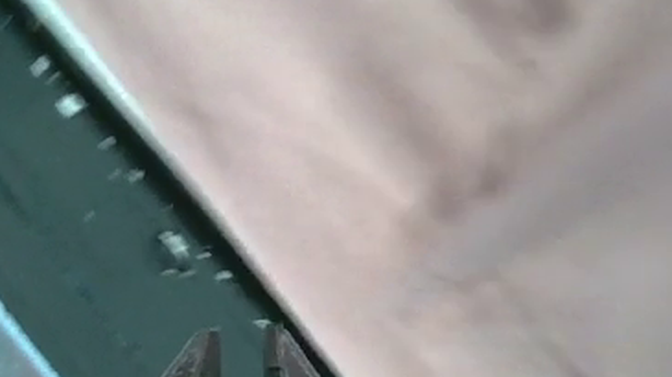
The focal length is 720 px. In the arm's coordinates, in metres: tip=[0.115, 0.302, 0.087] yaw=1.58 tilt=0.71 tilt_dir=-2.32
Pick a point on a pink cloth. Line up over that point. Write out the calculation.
Pink cloth: pixel (556, 92)
Spot straight below the gripper: (385, 229)
Gap right in the picture ~ 0.040 m
Gap up in the picture ~ 0.045 m
Picture right, in the arm's axes = (cos(yaw), sin(yaw)) = (cos(1.58), sin(1.58)) = (-0.009, 1.000)
Picture up, in the arm's axes = (-sin(yaw), cos(yaw)) = (-1.000, -0.009)
Move = gap right * picture right + gap up * picture up = 0.040 * (-0.009, 1.000) + 0.045 * (-1.000, -0.009) = (-0.045, 0.040) m
Goal = tip + move = (0.115, 0.302) + (-0.045, 0.040) = (0.070, 0.342) m
Length of the move = sqrt((-0.045)**2 + 0.040**2) = 0.060 m
Already lined up (within 0.02 m)? 0.060 >= 0.02, so no
